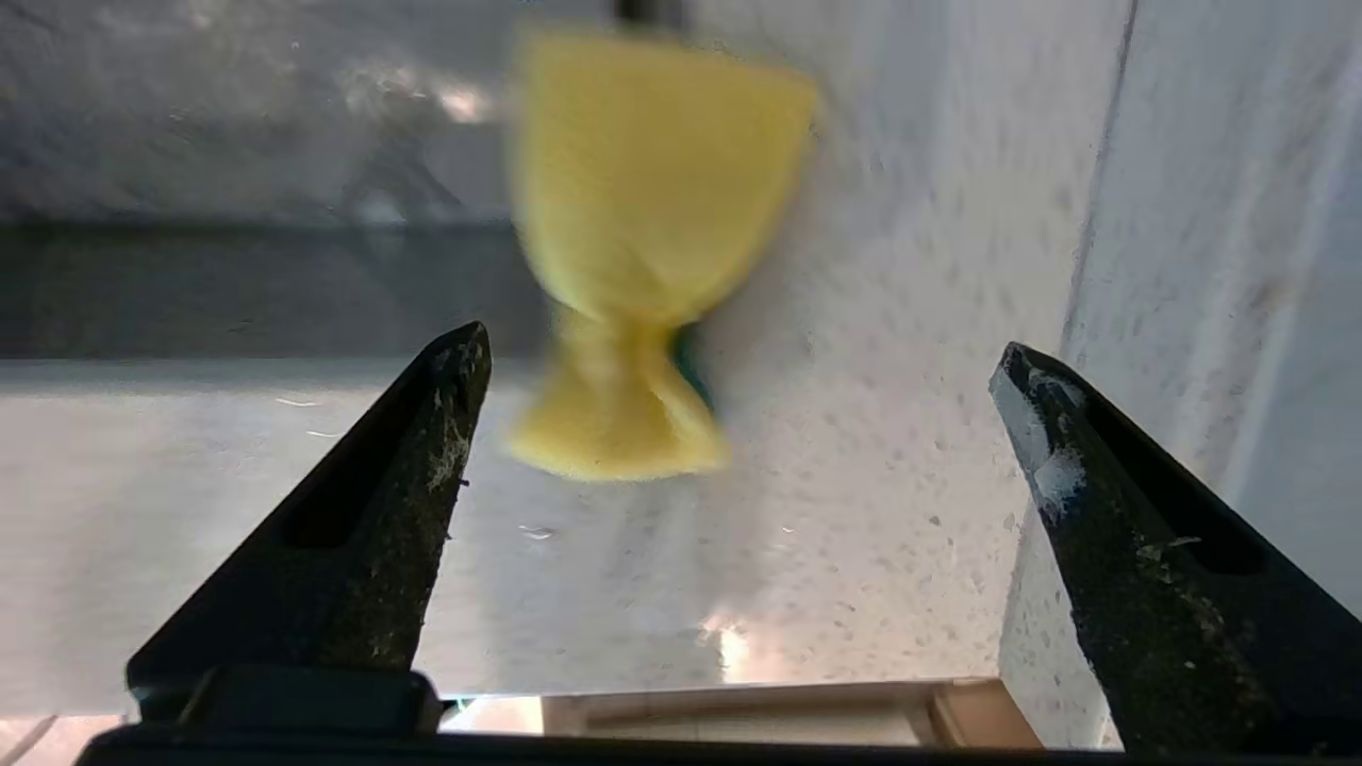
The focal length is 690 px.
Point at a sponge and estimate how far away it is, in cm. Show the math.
Position in the image: (664, 126)
Edges: (632, 478), (672, 44)
Apparent size = √((672 - 632)² + (478 - 44)²) = 436 px
Real size ≈ 9.1 cm
Distance = focal length · real size / apparent size = 690 · 9.1 / 436 = 14.4 cm
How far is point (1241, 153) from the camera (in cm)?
13.2
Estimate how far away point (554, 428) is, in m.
0.16
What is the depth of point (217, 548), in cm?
17.3
